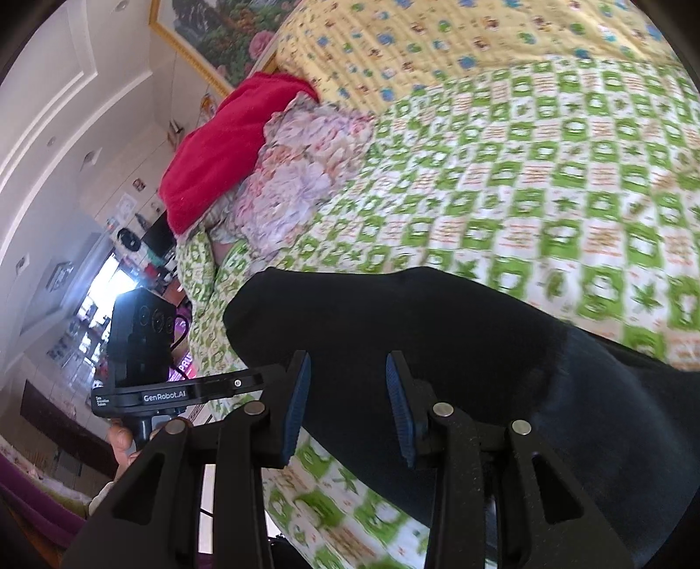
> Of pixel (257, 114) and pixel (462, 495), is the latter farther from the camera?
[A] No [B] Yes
[A] No
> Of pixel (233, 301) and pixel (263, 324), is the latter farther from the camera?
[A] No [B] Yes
[A] No
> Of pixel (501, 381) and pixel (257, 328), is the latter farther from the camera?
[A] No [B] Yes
[B] Yes
